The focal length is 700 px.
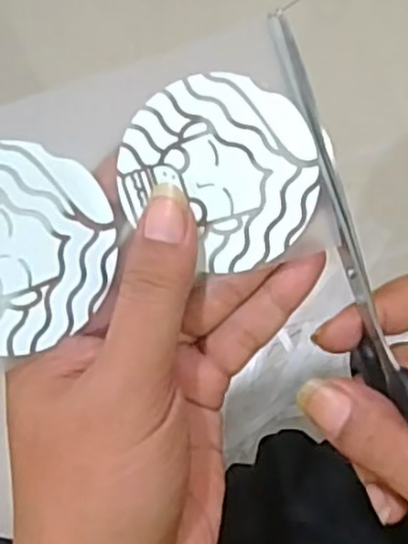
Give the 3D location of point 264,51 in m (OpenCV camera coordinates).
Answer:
(0.020, -0.072, 0.222)

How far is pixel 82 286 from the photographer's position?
0.240 m

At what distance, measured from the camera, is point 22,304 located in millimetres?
233

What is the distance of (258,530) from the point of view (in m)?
0.464

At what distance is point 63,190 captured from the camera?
23.7cm

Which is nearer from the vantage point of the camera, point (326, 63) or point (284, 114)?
point (284, 114)

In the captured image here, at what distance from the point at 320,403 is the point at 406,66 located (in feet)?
1.698

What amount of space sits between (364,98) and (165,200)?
1.584 ft

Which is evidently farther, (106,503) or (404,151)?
(404,151)

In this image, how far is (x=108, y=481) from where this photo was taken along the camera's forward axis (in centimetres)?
21.4

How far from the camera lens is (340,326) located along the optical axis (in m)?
0.269

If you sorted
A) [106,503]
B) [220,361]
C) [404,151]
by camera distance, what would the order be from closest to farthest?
[106,503]
[220,361]
[404,151]

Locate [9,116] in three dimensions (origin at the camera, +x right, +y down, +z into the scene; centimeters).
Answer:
(-6.5, -5.2, 23.0)

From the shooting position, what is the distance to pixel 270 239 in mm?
243

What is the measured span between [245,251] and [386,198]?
0.430 m

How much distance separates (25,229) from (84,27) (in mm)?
537

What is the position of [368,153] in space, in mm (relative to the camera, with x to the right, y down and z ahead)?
(156, -113, 649)

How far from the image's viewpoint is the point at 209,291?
251 mm

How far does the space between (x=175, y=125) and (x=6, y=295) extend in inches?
3.08

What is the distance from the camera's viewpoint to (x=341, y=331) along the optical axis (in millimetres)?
269

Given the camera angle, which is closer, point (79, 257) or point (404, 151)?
point (79, 257)

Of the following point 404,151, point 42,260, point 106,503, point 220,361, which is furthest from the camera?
point 404,151

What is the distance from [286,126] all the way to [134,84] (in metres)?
0.053
